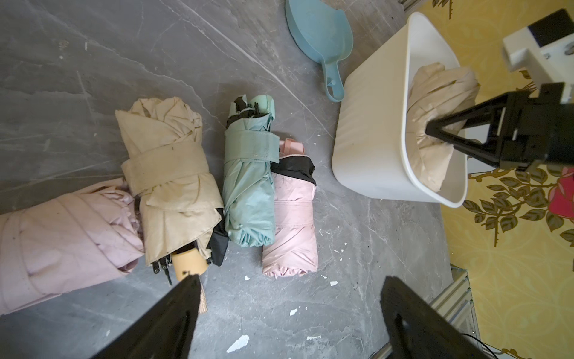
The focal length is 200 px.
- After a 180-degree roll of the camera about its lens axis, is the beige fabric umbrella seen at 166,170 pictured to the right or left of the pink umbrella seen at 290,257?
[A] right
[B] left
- A
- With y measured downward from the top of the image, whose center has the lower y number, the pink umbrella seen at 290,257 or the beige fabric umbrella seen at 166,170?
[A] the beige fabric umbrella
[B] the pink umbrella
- A
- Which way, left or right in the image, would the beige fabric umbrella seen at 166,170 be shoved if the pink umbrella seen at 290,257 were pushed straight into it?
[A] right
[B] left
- B
